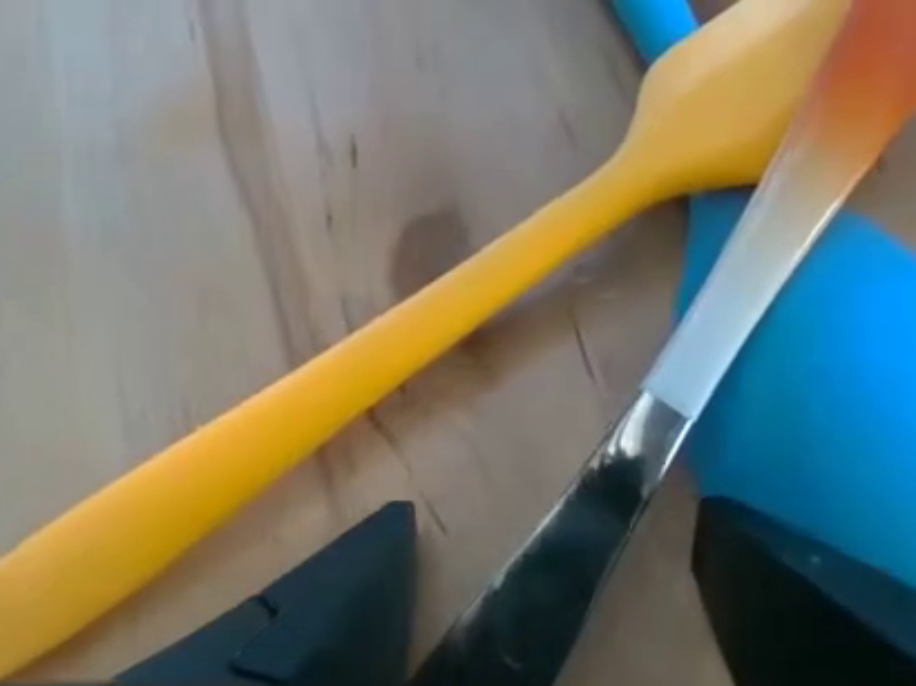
the yellow spatula L-R distance from jaws (inches; count right as positive) = +0.8
Up or down in image to aim the gripper at the yellow spatula = up
the yellow spatula forward offset from the gripper tips along the approach axis (inches) = 0.4
